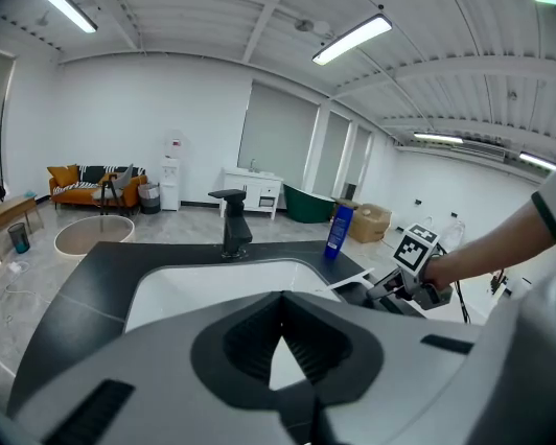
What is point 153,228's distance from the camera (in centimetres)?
171.3

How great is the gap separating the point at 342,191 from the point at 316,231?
1.831m

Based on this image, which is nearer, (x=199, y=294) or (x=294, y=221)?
(x=199, y=294)

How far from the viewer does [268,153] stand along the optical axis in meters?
2.845

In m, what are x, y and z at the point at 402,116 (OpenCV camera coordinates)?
(2.822, -2.381, 2.563)

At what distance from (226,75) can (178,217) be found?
2459 millimetres

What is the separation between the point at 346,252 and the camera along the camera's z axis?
7.238 feet

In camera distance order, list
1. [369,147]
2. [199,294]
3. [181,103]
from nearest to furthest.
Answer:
[199,294], [181,103], [369,147]

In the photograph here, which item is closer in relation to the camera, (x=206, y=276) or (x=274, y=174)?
(x=206, y=276)

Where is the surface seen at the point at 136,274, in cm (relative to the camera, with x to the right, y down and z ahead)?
(-31.0, 11.6, 27.1)

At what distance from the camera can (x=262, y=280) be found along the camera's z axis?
388 mm

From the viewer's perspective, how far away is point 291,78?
84.79 inches

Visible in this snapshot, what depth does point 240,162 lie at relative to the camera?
2.725 metres

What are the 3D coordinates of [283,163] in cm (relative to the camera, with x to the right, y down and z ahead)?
(11.4, -119.1, 304.6)

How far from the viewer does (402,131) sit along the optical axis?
3.193 metres

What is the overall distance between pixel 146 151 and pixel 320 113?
3.337 metres

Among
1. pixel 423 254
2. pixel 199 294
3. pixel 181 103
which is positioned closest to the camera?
pixel 423 254

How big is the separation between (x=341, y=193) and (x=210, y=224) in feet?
10.597

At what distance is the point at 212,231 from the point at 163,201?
1053 millimetres

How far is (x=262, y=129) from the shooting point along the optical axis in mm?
2621

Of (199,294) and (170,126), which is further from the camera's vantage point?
(170,126)

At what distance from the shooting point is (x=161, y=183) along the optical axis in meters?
2.059

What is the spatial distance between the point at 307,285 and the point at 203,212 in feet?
8.152
